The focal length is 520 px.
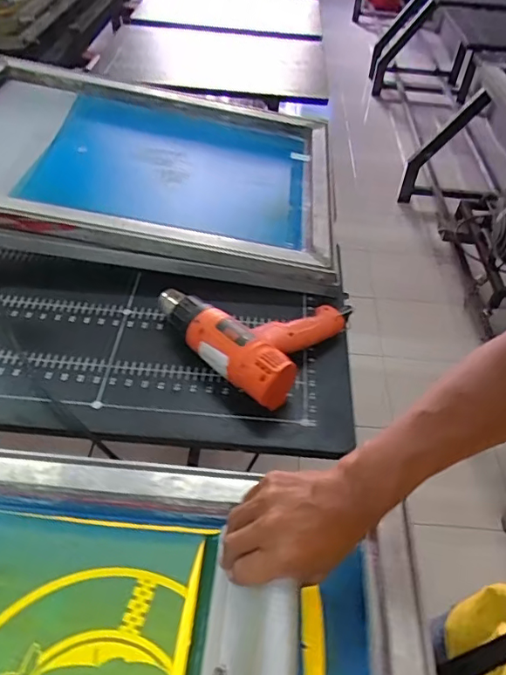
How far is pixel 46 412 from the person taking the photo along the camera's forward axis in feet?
2.012

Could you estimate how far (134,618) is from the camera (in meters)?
0.464

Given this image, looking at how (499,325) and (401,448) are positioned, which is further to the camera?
(499,325)

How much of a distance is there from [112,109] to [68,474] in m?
0.821

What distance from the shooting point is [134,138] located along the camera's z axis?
42.44 inches

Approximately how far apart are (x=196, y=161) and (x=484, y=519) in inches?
48.71

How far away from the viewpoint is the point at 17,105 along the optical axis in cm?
109.3

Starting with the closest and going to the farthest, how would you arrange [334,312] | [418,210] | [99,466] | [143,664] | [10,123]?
[143,664] → [99,466] → [334,312] → [10,123] → [418,210]

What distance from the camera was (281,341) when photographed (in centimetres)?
64.2

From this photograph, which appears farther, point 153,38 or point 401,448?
point 153,38

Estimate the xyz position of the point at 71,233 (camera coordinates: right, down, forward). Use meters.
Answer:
(-0.258, -0.149, 0.737)

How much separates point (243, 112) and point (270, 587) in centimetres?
91.6

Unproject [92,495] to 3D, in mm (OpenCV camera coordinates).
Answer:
(-162, 161, 524)

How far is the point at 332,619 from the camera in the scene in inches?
18.61

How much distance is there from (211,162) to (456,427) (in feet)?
2.636

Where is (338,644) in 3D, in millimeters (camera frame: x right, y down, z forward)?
(77, 275, 462)

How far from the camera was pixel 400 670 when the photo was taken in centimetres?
43.1

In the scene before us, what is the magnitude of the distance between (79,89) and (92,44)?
53.3 centimetres

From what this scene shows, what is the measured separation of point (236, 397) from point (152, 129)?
665mm

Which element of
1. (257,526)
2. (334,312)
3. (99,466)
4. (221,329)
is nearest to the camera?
(257,526)

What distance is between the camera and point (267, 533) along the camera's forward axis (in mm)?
392

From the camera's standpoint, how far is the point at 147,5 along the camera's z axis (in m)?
2.238

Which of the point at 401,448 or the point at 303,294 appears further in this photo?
the point at 303,294
